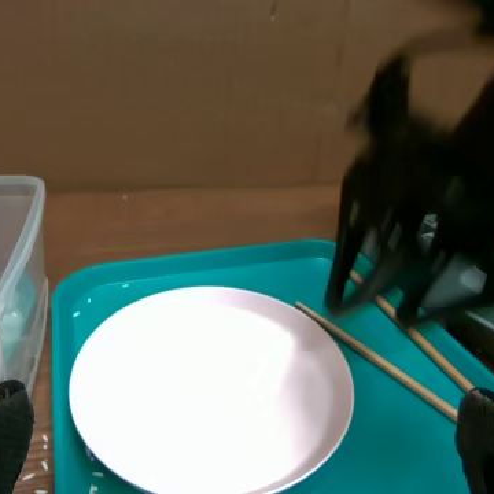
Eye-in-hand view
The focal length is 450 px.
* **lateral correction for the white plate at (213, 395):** left
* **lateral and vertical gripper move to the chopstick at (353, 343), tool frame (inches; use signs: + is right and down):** (3.4, 6.2)
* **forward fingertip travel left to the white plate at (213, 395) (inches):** 6.2
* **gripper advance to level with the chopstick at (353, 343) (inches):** 8.7
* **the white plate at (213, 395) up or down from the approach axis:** down
